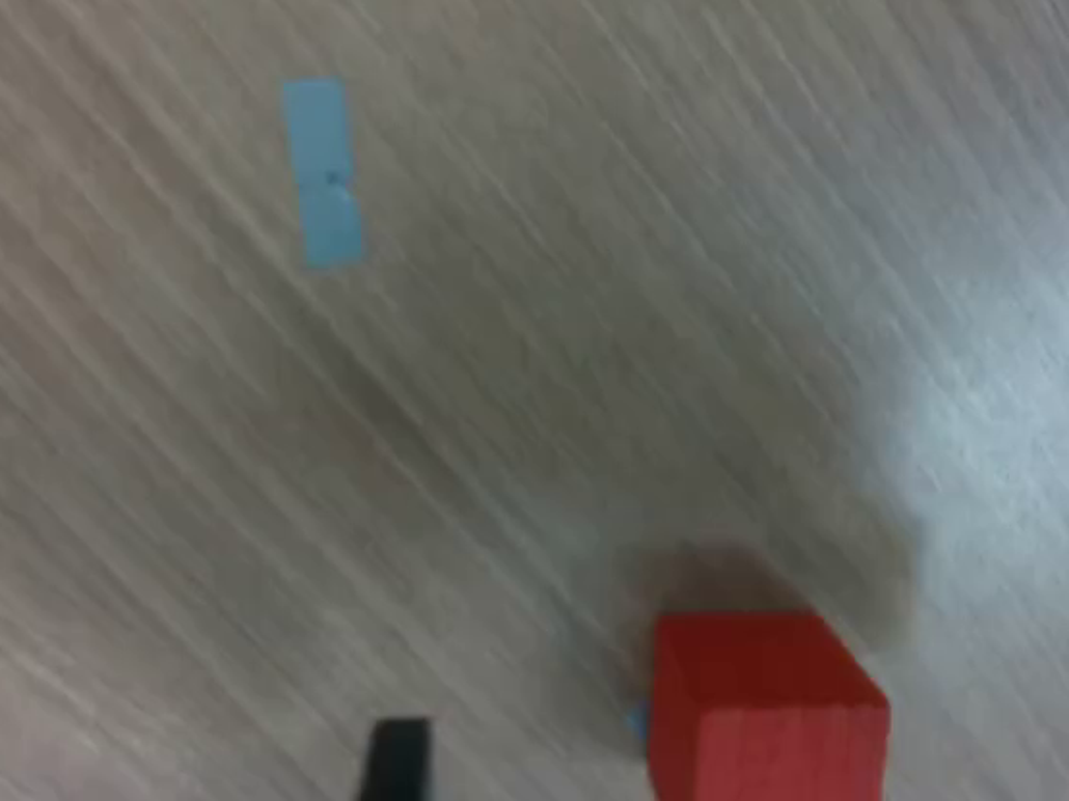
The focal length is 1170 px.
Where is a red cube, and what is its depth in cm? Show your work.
Position in the image: (767, 709)
Edge pixels: (653, 706), (888, 706)
Size in pixels = 888 - 653 = 235 px
True size ≈ 3.2 cm
Depth = focal length * true size / size in pixels = 1170 * 3.2 / 235 = 15.9 cm
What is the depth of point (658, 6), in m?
0.148
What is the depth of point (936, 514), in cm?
17.1
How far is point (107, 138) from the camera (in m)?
0.146
